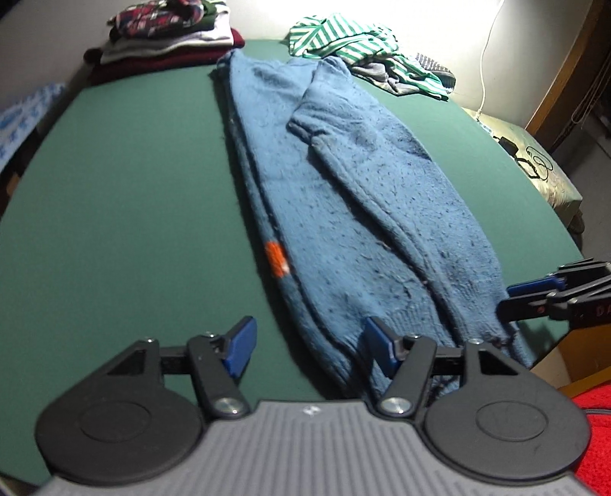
**Measure the spot at pixel (511, 82) to the green table at pixel (114, 190), straight line.**
Approx. 1.370 metres

**I'd like to know which is nearer the camera: the green table at pixel (114, 190) or the crumpled green-and-white striped garment at pixel (343, 34).**
The green table

**Looking at this photo, would you say the blue knit sweater at pixel (343, 190) is nearer to the camera than the spot at pixel (306, 326)?**
No

**what is distance between the blue knit sweater at pixel (343, 190) and the crumpled green-and-white striped garment at pixel (343, 34)**
Approx. 0.471 metres

**The spot at pixel (131, 309) — depth?**
Approx. 0.157 metres

**Find the distance between the spot at pixel (165, 134) and the camera.**
Approx. 0.265 metres

**Is the spot at pixel (481, 347) more than 0.05 metres from where the picture was taken?**
Yes

